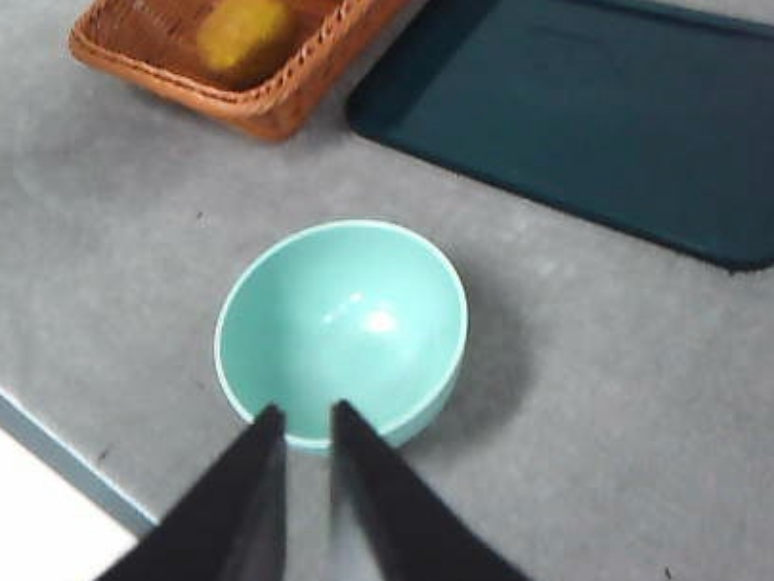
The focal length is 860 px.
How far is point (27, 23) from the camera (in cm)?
72.8
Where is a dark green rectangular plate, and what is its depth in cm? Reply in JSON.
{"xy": [690, 130], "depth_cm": 47.4}
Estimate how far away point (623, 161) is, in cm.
47.4
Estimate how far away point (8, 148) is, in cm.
63.5
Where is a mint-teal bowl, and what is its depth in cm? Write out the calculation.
Pixel: (350, 312)
Edges: (216, 335), (465, 335)
Size in pixels = 465 - 216 = 249 px
Actual size: about 12.1 cm
Depth = focal length * actual size / size in pixels = 860 * 12.1 / 249 = 41.8 cm
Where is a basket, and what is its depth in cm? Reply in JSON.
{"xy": [132, 35], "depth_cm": 62.4}
